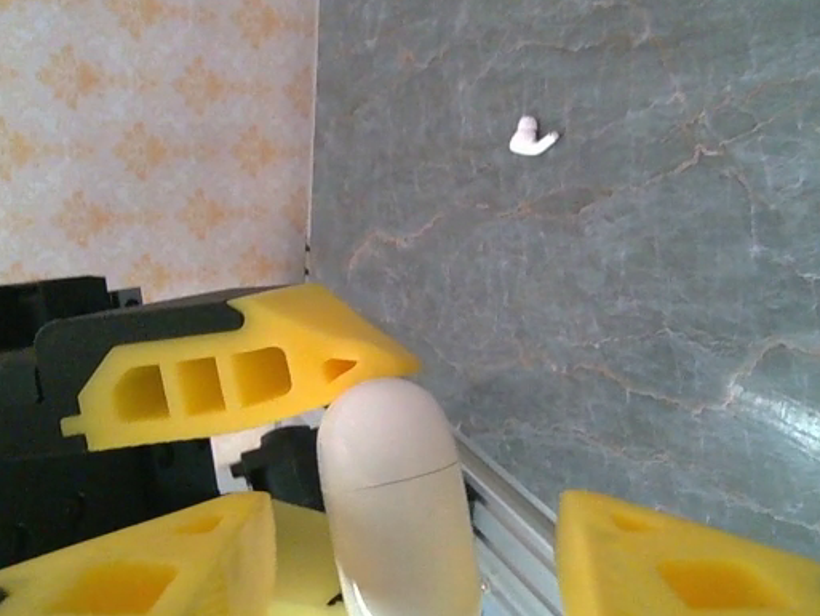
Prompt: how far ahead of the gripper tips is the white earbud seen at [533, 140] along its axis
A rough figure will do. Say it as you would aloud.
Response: thirty-one centimetres

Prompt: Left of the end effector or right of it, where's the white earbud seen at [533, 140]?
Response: right

